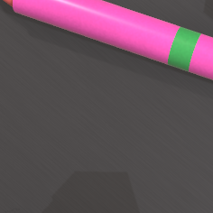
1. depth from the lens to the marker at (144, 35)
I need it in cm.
19.7
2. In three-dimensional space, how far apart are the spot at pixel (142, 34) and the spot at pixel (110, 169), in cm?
4.1
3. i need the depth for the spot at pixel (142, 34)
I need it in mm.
197
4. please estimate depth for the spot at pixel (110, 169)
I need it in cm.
20.9
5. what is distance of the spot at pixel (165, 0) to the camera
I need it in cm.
20.8
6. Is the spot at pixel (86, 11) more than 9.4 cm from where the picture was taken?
Yes
